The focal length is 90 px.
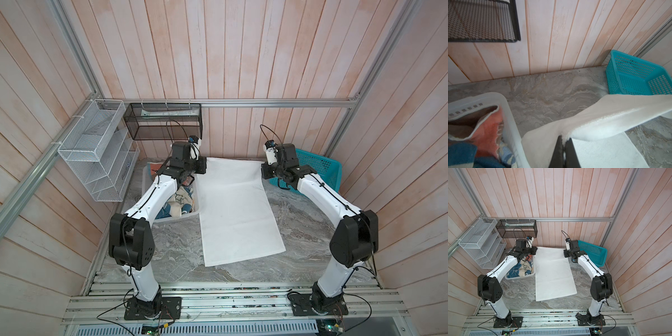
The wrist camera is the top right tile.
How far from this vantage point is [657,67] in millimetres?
506

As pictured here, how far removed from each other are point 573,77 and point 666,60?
563mm

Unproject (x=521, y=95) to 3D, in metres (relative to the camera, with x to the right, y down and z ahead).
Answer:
(-0.147, 0.041, 0.363)

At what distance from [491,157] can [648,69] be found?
780 mm

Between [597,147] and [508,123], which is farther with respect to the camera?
[597,147]

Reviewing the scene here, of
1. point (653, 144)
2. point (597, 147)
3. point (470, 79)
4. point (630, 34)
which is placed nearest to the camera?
point (597, 147)

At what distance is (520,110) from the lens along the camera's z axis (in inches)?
13.17

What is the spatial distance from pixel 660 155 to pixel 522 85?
2.006 ft

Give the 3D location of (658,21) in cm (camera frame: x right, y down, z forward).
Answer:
(49.6, -29.1, 45.6)

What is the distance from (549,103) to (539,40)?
216 millimetres

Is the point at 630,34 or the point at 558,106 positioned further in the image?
the point at 630,34

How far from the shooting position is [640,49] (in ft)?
1.97

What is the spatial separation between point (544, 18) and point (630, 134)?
510mm

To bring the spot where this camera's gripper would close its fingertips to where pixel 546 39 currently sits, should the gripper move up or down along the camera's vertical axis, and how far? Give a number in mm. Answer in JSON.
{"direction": "up", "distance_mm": 195}

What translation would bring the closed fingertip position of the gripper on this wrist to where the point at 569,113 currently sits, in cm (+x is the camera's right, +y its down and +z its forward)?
(3.2, 5.5, 27.1)

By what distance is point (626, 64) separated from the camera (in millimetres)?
515

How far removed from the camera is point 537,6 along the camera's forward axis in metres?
0.25

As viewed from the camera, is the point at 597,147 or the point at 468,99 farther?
the point at 597,147

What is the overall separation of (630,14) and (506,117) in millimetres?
542

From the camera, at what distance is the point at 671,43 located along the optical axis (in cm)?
48.9

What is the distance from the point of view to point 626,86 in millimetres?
511

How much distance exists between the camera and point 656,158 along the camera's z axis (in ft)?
1.12

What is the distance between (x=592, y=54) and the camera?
1.561 feet

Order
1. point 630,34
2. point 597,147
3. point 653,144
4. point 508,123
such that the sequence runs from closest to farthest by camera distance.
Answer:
point 508,123, point 597,147, point 653,144, point 630,34

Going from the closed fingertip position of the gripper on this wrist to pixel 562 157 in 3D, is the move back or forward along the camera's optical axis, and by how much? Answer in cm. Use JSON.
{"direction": "back", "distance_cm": 2.6}

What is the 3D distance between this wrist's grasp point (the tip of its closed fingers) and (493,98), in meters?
0.23

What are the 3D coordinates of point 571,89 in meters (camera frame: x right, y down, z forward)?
(0.053, 0.024, 0.425)
